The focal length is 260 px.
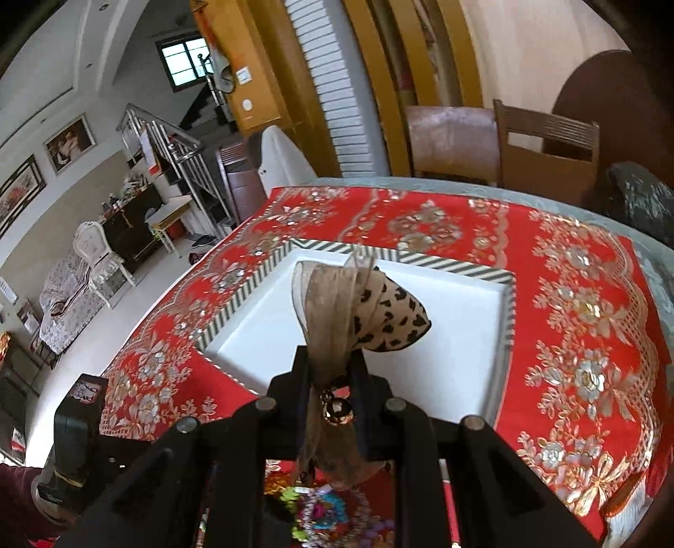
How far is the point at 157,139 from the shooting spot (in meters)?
2.069

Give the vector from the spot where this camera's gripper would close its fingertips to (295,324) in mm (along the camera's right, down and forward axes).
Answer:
(-39, 9, 195)

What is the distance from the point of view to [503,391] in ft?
0.519

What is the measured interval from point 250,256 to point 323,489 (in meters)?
0.424

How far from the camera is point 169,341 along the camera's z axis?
37.6cm

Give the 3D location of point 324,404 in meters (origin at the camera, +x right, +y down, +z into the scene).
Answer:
(0.000, 0.049, 0.101)

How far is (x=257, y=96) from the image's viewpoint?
973 mm

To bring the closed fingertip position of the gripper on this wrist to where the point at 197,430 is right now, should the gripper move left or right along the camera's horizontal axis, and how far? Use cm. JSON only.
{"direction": "left", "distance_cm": 4.0}

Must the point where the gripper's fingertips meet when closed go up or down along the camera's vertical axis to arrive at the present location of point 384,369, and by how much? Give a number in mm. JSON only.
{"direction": "down", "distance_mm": 45}

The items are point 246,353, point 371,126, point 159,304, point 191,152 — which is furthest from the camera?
point 191,152

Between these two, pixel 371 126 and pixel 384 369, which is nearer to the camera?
pixel 384 369

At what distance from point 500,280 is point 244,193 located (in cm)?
115.6

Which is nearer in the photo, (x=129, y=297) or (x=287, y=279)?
(x=287, y=279)

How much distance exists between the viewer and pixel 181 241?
287.0cm

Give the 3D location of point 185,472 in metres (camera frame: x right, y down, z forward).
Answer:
(-0.036, 0.048, 0.047)

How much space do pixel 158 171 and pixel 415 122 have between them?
297.1 centimetres

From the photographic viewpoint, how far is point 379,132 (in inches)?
41.95

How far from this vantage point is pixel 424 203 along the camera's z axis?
45.1cm

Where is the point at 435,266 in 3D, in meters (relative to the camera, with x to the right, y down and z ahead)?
(0.135, -0.027, 0.296)

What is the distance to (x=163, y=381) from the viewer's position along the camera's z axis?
0.315 metres

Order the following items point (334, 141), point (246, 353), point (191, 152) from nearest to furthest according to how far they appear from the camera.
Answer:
point (246, 353), point (334, 141), point (191, 152)

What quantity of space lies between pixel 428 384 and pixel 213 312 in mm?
336

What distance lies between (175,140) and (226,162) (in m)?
1.365

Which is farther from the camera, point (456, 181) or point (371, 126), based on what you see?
point (371, 126)

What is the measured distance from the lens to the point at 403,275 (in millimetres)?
330

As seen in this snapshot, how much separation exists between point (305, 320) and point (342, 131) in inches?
46.77

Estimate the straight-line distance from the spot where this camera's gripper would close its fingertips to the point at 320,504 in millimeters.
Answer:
139
